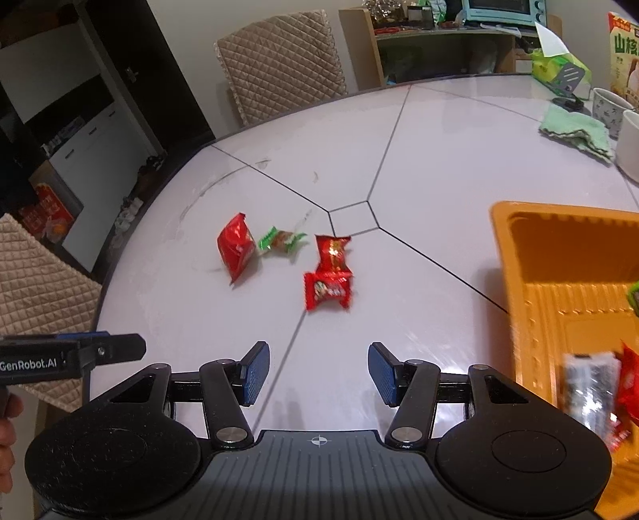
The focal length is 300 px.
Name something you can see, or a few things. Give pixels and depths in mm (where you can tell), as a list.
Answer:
- small green-ended candy (282, 240): 291 mm
- silvery-black packet (591, 392)
- green cloth (577, 130)
- orange bin (503, 248): 161 mm
- large red packet (236, 248): 278 mm
- tissue box (559, 66)

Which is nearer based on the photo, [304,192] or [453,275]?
[453,275]

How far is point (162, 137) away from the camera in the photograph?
2546 millimetres

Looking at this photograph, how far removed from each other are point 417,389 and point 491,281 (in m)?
0.189

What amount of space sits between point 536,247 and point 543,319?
0.184ft

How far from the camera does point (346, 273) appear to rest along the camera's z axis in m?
0.249

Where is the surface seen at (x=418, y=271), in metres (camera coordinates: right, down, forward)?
(0.085, -0.005, 0.248)

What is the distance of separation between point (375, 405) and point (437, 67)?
1492 millimetres

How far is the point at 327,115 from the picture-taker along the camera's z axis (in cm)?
48.4

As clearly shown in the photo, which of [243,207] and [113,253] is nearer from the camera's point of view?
[243,207]

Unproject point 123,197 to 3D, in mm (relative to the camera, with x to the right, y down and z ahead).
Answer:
(-1687, -680, 2102)

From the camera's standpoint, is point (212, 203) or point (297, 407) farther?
point (212, 203)

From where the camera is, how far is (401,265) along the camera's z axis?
25.7cm

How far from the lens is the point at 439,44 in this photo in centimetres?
99.2

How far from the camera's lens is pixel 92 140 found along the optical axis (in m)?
1.716

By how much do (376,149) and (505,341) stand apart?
298 millimetres

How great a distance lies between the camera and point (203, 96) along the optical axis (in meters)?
1.133

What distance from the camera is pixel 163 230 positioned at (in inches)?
15.94
